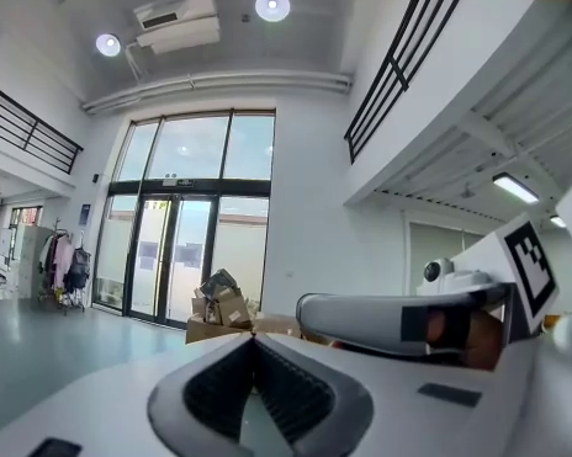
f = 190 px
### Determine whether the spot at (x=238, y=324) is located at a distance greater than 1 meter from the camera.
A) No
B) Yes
B)

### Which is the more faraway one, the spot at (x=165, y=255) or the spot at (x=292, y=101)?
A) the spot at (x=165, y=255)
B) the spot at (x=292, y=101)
B)

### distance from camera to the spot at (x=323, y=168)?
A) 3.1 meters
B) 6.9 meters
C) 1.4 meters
A)

